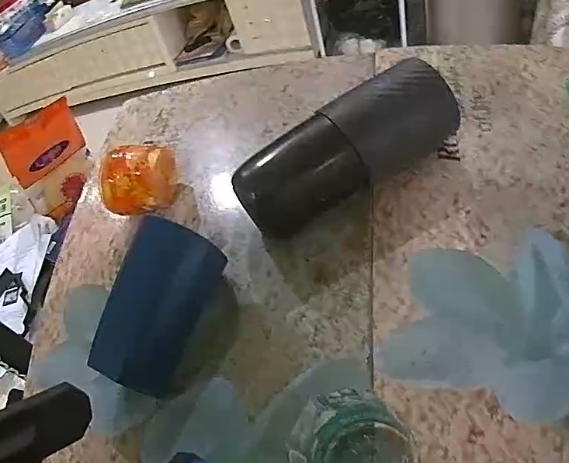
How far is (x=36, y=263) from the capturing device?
878mm

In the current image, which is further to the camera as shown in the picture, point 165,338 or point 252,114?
point 252,114

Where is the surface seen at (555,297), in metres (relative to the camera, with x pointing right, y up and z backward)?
(0.189, -0.043, -0.294)

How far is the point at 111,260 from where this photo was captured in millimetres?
438

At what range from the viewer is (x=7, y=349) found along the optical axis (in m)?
0.69

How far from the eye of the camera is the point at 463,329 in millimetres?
302

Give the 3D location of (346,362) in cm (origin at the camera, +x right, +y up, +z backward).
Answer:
(4.1, -8.8, -31.3)

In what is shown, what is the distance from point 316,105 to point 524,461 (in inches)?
14.95

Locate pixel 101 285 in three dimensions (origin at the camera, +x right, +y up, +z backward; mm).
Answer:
(-174, -43, -424)

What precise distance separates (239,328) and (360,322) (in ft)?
0.30

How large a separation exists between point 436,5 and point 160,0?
102.4 cm

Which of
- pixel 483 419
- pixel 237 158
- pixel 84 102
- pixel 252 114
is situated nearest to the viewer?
pixel 483 419

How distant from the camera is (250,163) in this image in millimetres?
357

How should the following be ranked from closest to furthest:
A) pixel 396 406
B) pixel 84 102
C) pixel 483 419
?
1. pixel 483 419
2. pixel 396 406
3. pixel 84 102

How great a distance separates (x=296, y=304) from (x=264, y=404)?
0.08 metres

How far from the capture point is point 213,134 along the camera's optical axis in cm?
49.8

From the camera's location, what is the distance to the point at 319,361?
320mm

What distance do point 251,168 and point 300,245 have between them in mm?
75

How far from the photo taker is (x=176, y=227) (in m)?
0.33

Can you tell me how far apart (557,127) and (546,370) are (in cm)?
24.1

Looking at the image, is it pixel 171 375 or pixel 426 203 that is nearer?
pixel 171 375

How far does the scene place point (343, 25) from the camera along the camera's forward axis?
1.73 m
